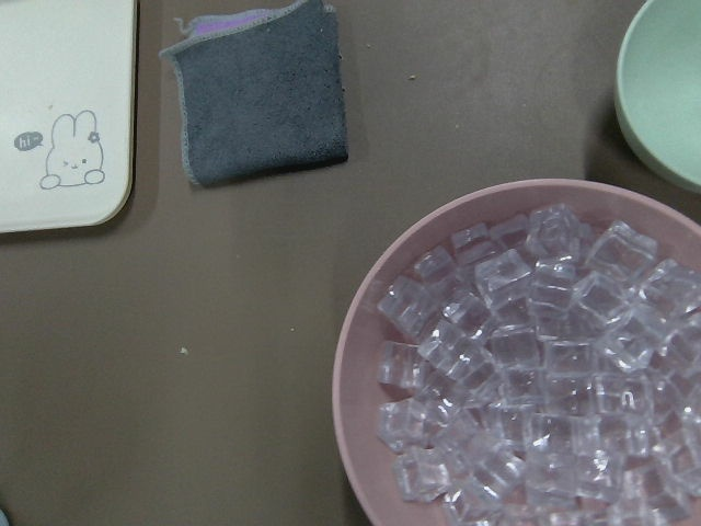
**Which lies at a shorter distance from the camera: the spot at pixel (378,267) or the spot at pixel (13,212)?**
Of the spot at pixel (378,267) and the spot at pixel (13,212), the shallower in depth is the spot at pixel (378,267).

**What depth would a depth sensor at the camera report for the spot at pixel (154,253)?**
Relative to the camera, the spot at pixel (154,253) sits at a depth of 390 mm.

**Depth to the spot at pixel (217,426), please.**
The camera is separated from the spot at pixel (217,426) by 363 mm.

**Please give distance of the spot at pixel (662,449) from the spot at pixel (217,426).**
The direct distance between the spot at pixel (662,449) and the spot at pixel (217,426) works out to 276 mm.

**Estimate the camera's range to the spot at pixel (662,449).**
The camera is separated from the spot at pixel (662,449) by 252 mm.

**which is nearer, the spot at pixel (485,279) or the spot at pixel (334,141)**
In this photo, of the spot at pixel (485,279) and the spot at pixel (334,141), the one closer to the camera is the spot at pixel (485,279).

